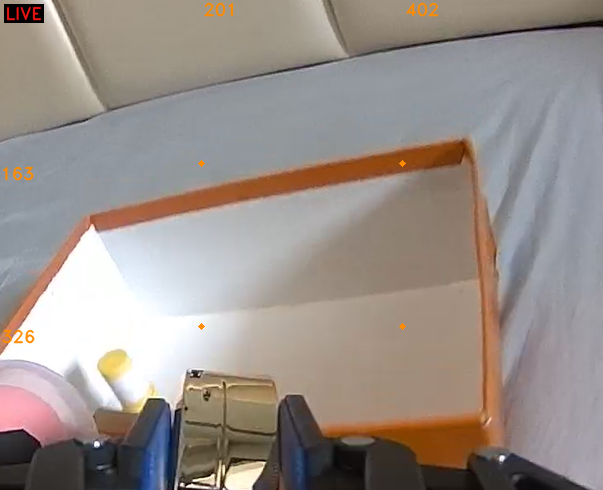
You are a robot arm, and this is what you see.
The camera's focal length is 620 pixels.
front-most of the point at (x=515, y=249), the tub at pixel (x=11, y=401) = tub at pixel (x=11, y=401)
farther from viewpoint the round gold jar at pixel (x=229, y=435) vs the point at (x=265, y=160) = point at (x=265, y=160)
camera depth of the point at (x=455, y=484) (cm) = 9.0
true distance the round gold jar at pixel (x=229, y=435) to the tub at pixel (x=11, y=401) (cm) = 12.4
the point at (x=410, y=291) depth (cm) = 46.2
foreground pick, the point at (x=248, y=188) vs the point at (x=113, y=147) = point at (x=248, y=188)
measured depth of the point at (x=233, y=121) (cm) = 86.7
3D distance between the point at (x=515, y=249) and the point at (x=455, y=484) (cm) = 40.5
